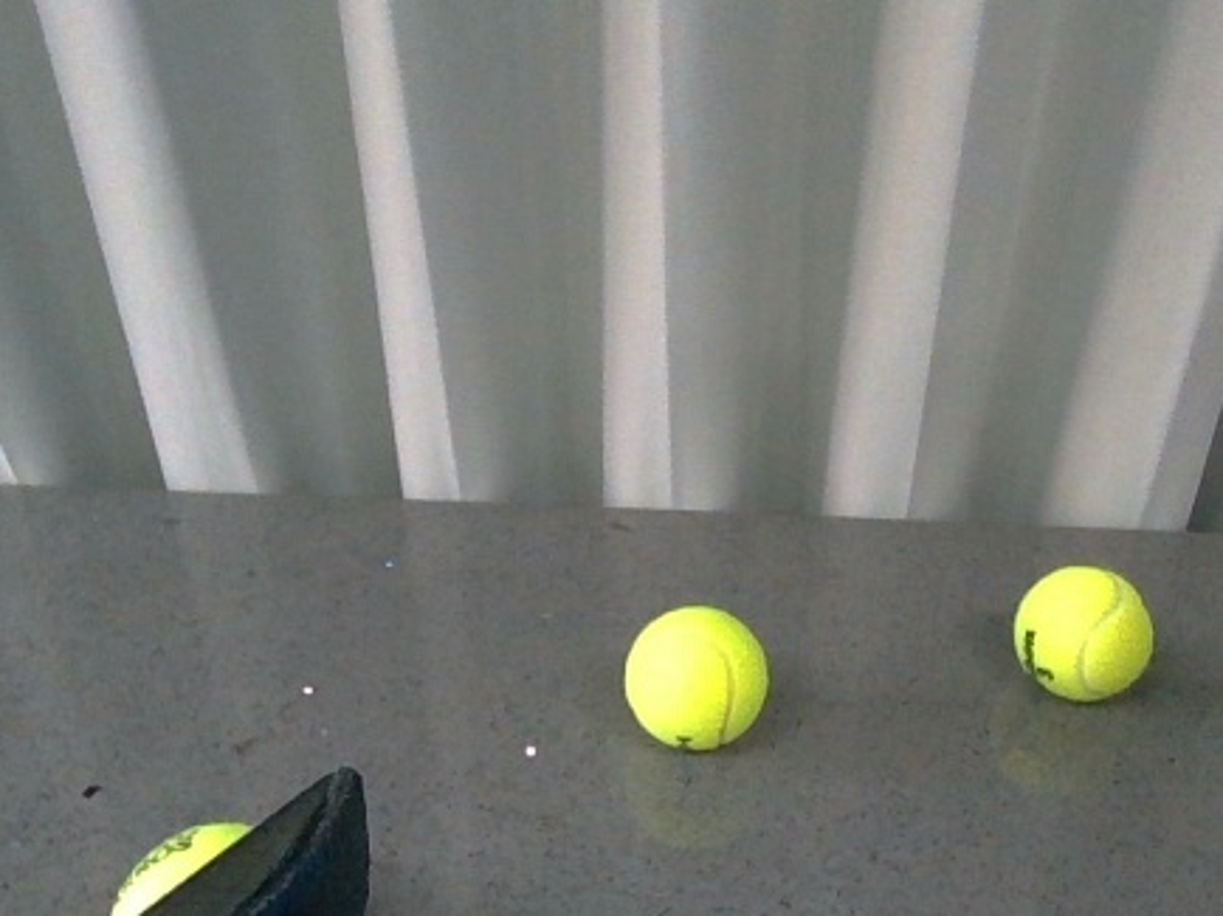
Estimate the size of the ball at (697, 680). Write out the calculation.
Real size ≈ 6.5 cm
Endpoints: (697, 607), (697, 748)
Size in the image = 748 - 607 = 141 px
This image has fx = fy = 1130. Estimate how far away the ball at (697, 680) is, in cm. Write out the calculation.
Distance = focal length · real size / size in the image = 1130 · 6.5 / 141 = 52.1 cm
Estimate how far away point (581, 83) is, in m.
0.62
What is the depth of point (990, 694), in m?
0.59
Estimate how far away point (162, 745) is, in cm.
52.5
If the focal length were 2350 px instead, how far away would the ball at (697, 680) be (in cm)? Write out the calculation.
Distance = focal length · real size / size in the image = 2350 · 6.5 / 141 = 108.3 cm
